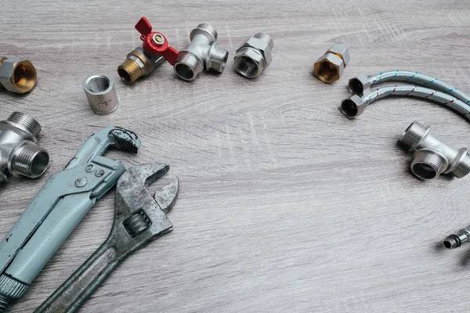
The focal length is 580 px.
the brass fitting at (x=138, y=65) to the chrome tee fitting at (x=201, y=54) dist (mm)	54
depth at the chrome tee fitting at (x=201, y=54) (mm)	484
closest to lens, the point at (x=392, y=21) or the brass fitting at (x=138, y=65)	brass fitting at (x=138, y=65)
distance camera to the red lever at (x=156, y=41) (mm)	468
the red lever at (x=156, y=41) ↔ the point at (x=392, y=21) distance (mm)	246
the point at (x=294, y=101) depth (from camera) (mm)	490
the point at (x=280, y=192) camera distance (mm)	441
